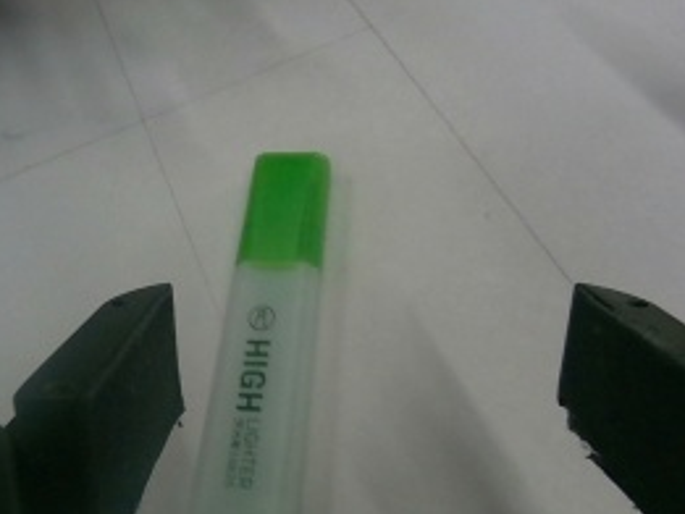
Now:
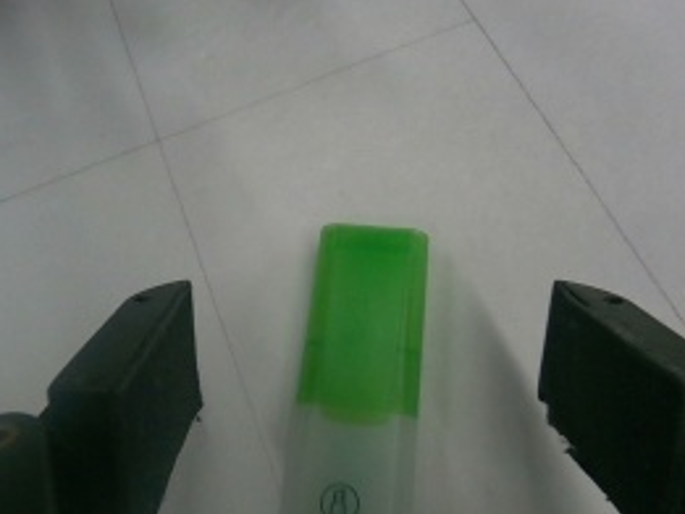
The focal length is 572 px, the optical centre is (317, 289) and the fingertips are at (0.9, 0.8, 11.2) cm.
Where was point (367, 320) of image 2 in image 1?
[282, 207]
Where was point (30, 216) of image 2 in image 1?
[48, 178]
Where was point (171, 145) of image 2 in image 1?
[153, 123]
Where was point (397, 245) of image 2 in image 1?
[304, 161]
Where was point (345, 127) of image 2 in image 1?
[277, 101]
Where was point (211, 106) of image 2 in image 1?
[182, 94]
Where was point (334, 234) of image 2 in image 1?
[262, 159]
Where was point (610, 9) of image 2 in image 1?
[466, 12]
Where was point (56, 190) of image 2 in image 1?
[67, 159]
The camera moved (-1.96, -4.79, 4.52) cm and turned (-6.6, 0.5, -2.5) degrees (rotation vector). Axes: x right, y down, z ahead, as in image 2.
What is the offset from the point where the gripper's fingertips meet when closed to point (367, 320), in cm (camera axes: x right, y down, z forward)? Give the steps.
Match in image 1: (282, 207)
Lens distortion: small
With the camera's turn undone = (282, 207) rotated by (6.6, -0.5, 2.5) degrees = (281, 137)
Parallax in y = 137 - 320 = -183 px
Pixels from centre = 137 - 289 = -152 px
Depth = (focal length * move down - pixels from centre * move ahead) / parallax = (572 * (-4.79) - (-152) * 4.52) / (-183) = (-2739.88 - (-687.04)) / (-183) = -2052.84 / (-183) = 11.2 cm
Right of the camera = (x - centre x) * depth / focal length = (367 - 317) * 11.2 / 572 = 1.0 cm
Down from the camera = (y - centre y) * depth / focal length = (320 - 289) * 11.2 / 572 = 0.6 cm
From the fingertips = (right, down, depth) - fingertips = (1.0, 0.6, 11.2) - (0.9, 0.8, 11.2) = (0.1, -0.2, 0.0) cm
Between the fingers? yes
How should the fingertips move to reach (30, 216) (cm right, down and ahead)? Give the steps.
Match in image 1: (48, 178)
Lens distortion: small
With the camera's turn undone = (48, 178) rotated by (6.6, -0.5, 2.5) degrees = (40, 95)
Parallax in y = 95 - 216 = -121 px
Pixels from centre = 95 - 289 = -194 px
Depth = (focal length * move down - pixels from centre * move ahead) / parallax = (572 * (-4.79) - (-194) * 4.52) / (-121) = (-2739.88 - (-876.88)) / (-121) = -1863 / (-121) = 15.4 cm
Right of the camera = (x - centre x) * depth / focal length = (30 - 317) * 15.4 / 572 = -7.7 cm
Down from the camera = (y - centre y) * depth / focal length = (216 - 289) * 15.4 / 572 = -2.0 cm
From the fingertips = (right, down, depth) - fingertips = (-7.7, -2.0, 15.4) - (0.9, 0.8, 11.2) = (-8.6, -2.8, 4.2) cm
Between the fingers? no
